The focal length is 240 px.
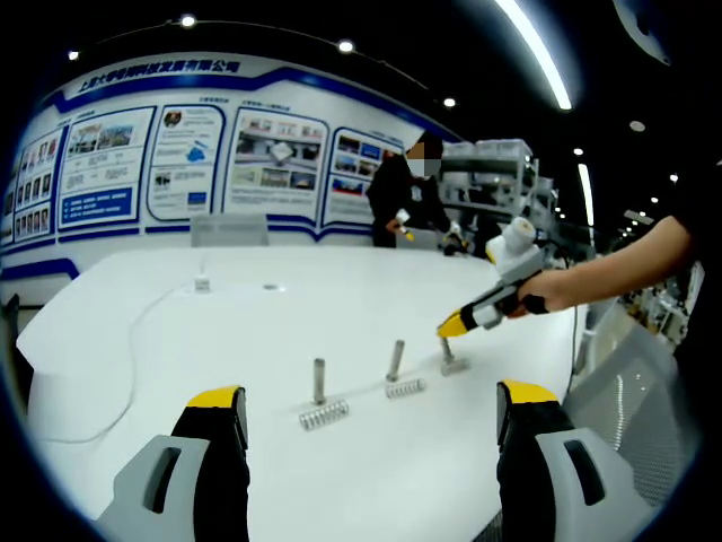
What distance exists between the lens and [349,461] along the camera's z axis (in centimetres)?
16.6

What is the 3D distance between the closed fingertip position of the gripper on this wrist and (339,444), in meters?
0.124

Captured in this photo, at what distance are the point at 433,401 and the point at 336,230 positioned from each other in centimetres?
237.2

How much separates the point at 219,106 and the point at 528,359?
253.7cm

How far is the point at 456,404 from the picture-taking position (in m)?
0.250

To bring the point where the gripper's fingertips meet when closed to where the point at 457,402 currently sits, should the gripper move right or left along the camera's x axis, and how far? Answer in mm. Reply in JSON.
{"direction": "right", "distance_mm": 107}

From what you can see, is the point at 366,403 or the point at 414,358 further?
the point at 414,358

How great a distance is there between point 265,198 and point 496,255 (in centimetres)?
213.6

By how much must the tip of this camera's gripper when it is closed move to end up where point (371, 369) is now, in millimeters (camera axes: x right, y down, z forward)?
(1, 69, 195)

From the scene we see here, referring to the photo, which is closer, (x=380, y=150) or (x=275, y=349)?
(x=275, y=349)

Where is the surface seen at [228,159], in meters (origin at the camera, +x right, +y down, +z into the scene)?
(-1.221, -1.019, 1.649)

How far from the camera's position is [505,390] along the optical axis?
3.33 inches

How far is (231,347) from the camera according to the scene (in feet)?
0.973

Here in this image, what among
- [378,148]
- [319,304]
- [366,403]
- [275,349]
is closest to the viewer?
[366,403]

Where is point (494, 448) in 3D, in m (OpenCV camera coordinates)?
(0.133, 0.181, 0.177)

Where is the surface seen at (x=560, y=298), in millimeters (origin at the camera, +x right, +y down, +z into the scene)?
(243, 28, 231)

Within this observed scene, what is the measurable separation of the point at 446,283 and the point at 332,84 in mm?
2419

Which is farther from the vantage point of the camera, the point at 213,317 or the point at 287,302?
the point at 287,302

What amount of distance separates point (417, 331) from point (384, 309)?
10.8 cm

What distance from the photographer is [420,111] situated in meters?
2.631

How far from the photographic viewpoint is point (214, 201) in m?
1.703

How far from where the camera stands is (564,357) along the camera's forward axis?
13.93 inches

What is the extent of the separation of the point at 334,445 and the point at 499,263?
0.926 feet

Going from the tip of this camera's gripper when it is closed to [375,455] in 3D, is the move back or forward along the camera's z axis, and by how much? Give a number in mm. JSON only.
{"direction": "forward", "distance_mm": 60}

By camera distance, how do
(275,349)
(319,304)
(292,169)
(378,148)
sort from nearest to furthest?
1. (275,349)
2. (319,304)
3. (292,169)
4. (378,148)

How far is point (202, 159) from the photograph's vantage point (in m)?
1.506

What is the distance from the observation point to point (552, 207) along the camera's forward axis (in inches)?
105.08
